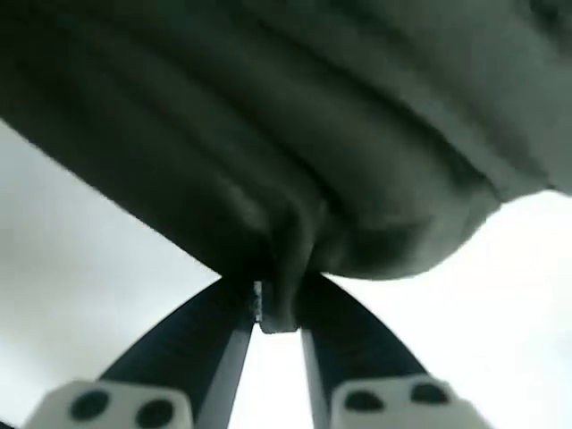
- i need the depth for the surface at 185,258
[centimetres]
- 11.9 centimetres
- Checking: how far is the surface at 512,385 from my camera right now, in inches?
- 5.5 inches
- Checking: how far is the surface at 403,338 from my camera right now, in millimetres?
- 131 millimetres
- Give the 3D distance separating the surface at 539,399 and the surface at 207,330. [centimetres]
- 12.4 centimetres
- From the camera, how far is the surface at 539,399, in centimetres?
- 14.4 centimetres
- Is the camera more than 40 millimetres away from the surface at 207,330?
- yes
